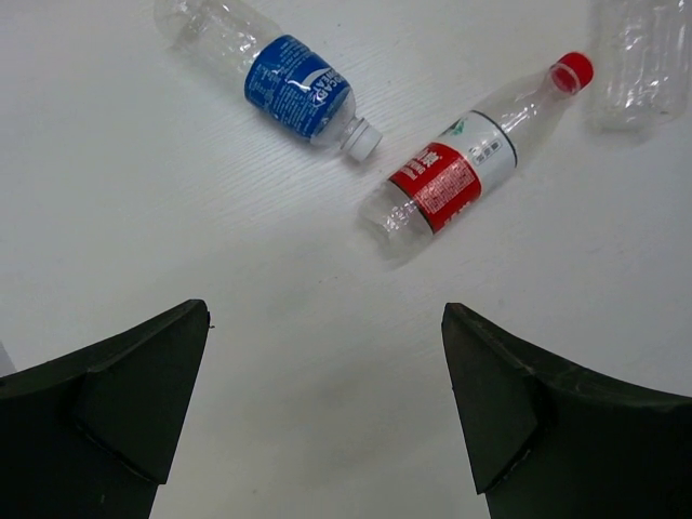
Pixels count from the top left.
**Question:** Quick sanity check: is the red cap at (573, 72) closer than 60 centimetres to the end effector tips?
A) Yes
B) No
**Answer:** A

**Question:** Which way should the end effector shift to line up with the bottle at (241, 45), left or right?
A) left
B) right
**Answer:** A

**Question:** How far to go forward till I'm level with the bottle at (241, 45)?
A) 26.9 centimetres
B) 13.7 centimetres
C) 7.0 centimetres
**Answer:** A

